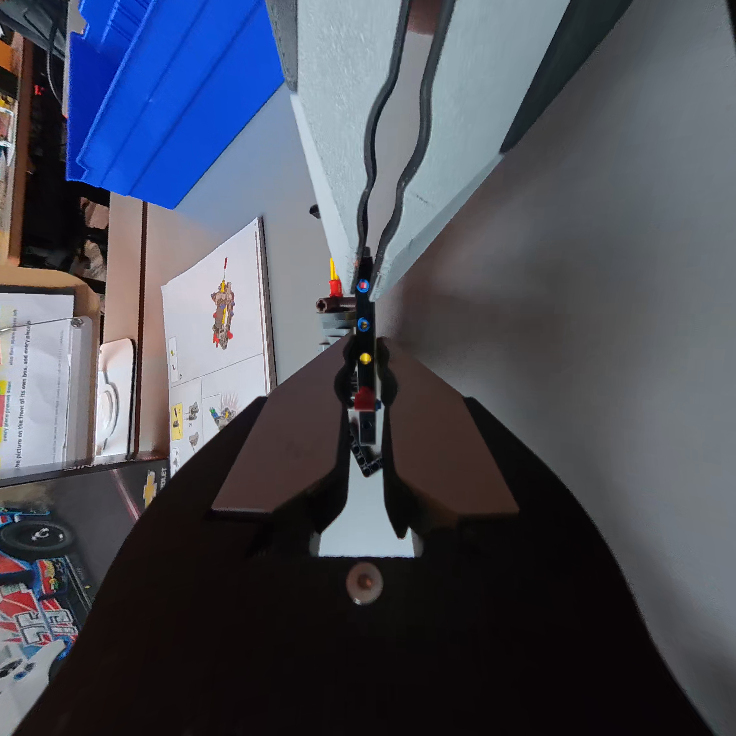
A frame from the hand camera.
the grey table @ (597, 358) z distance from camera:
0.142 metres
nearer of the spot at (333, 33) and the blue bin @ (167, 91):
The spot at (333, 33)
camera-to-open instruction booklet @ (223, 326) distance:
0.317 metres
the small lego assembly @ (364, 322) depth beyond the spot at (434, 451):
0.054 metres
camera depth of the spot at (143, 204):
0.478 metres
sensor-to-spot at (186, 73) distance:
0.265 metres
closest between the spot at (331, 158) and the spot at (221, 0):
The spot at (331, 158)
